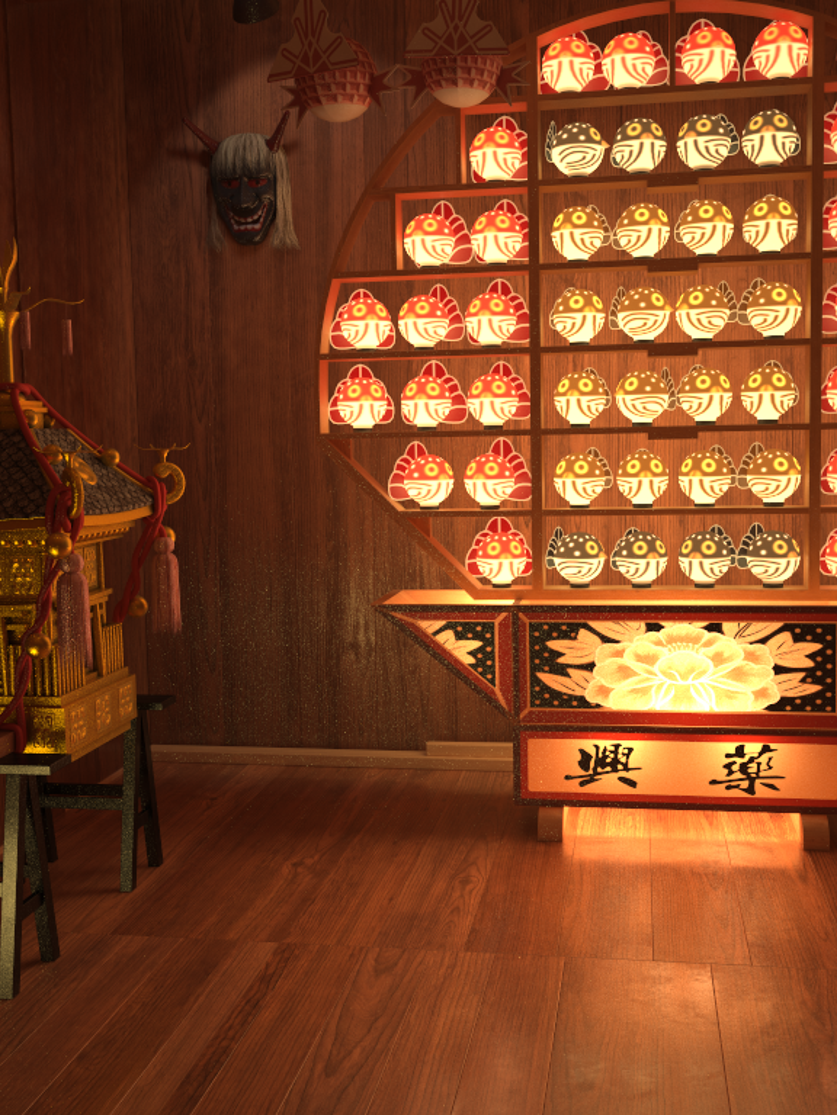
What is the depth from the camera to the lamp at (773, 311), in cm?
339.5
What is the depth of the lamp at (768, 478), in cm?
343.4
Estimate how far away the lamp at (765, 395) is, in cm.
341.6
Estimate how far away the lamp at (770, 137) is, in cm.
335.5
